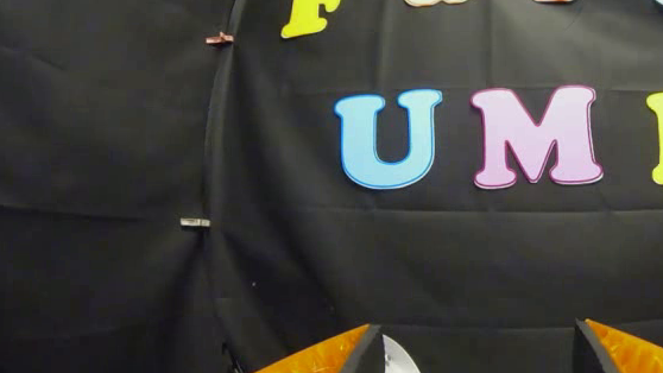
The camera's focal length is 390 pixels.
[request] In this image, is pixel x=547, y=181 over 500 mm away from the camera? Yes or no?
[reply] Yes
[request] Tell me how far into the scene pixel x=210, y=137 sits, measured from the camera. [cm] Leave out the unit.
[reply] 135.6
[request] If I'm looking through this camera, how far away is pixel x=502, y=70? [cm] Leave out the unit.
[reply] 105.2
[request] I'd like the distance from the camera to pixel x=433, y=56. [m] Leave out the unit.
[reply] 1.148
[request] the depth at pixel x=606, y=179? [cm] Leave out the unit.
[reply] 86.6
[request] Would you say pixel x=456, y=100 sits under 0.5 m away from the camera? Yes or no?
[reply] No
